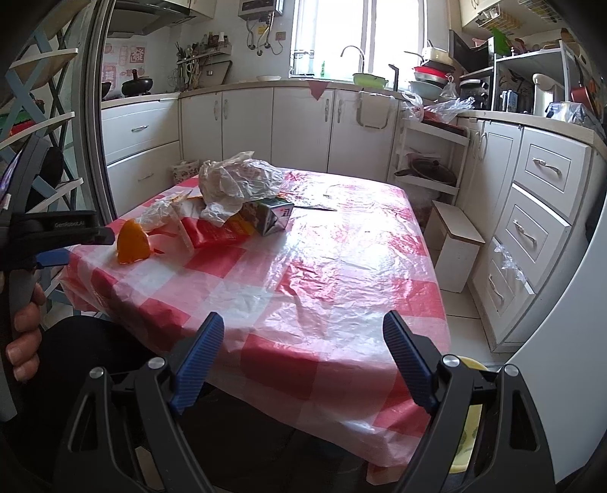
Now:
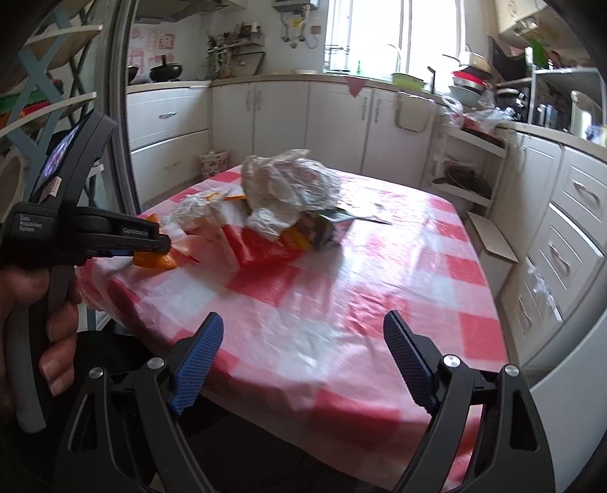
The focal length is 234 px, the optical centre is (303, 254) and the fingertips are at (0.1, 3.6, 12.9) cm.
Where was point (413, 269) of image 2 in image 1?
[349, 244]
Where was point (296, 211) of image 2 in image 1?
[241, 202]
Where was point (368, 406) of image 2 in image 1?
[290, 348]
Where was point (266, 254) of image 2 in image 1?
[216, 238]
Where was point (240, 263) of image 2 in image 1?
[194, 246]
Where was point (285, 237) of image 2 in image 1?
[233, 225]
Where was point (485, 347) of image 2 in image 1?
[419, 305]
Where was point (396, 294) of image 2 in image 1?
[329, 264]
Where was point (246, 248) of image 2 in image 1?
[200, 234]
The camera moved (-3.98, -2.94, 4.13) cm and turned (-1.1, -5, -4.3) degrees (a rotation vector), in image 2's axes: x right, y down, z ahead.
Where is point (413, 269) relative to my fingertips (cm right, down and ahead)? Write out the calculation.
In image 1: (349, 244)
Lens distortion: too large to triangulate
Depth ≈ 24.3 cm
Right of the camera ≈ 12.4 cm
Down from the camera ≈ 1.7 cm
From the fingertips = (right, down, depth) − fingertips = (12.4, 1.7, 24.3) − (0.1, 3.6, 12.9) = (12.3, -1.9, 11.4) cm
Is that point where the fingertips would close? no
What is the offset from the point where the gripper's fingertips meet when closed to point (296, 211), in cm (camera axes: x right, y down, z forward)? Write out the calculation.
In image 1: (241, 202)
Lens distortion: too large to triangulate
Depth ≈ 23.4 cm
Right of the camera = (x − centre x) × depth ÷ focal length = (296 − 303) × 23.4 ÷ 234 = -0.7 cm
Down from the camera = (y − centre y) × depth ÷ focal length = (211 − 254) × 23.4 ÷ 234 = -4.3 cm
From the fingertips = (right, down, depth) − fingertips = (-0.7, -4.3, 23.4) − (0.1, 3.6, 12.9) = (-0.8, -7.9, 10.5) cm
Is that point where the fingertips would close? no
